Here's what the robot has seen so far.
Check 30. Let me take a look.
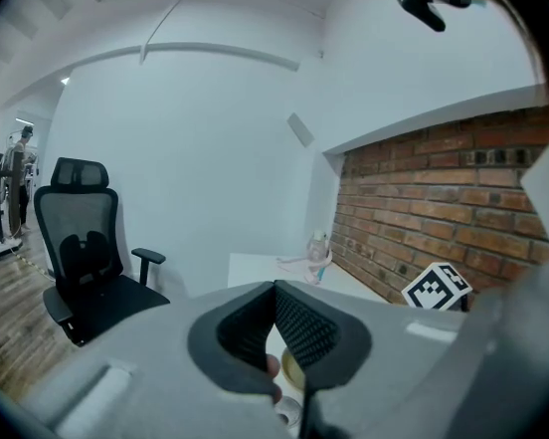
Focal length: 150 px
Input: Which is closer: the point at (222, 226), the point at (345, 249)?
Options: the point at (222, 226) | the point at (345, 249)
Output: the point at (345, 249)
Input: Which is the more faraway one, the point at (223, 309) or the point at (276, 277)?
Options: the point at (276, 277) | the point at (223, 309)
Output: the point at (276, 277)
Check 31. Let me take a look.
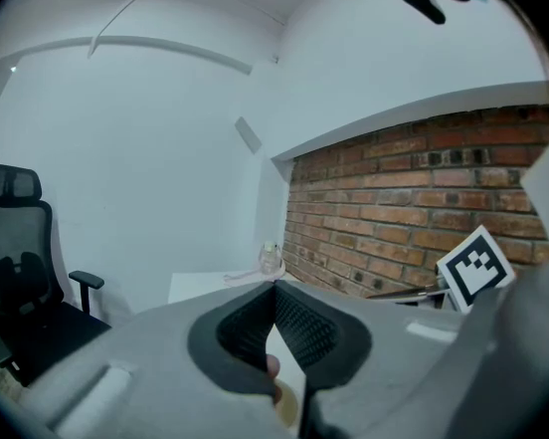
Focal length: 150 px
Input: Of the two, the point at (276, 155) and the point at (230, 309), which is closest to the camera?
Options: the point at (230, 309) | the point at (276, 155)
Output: the point at (230, 309)
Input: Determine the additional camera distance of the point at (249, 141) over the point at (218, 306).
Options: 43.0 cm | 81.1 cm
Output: 81.1 cm
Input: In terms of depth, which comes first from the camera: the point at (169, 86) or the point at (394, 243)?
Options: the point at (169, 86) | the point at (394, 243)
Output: the point at (394, 243)
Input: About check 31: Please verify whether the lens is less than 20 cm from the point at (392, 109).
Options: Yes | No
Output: No
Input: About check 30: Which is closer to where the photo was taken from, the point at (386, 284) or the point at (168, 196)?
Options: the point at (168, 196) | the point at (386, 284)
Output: the point at (386, 284)
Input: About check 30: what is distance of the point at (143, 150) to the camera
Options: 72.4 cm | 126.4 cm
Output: 72.4 cm
